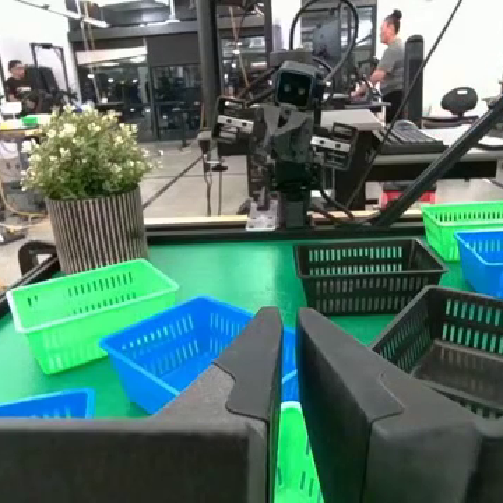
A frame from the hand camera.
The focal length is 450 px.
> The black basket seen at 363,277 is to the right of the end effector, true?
Yes.
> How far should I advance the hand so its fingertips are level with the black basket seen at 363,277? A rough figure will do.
Around 328 millimeters.
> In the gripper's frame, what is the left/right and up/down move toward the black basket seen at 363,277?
109 millimeters to the right, then 122 millimeters down.
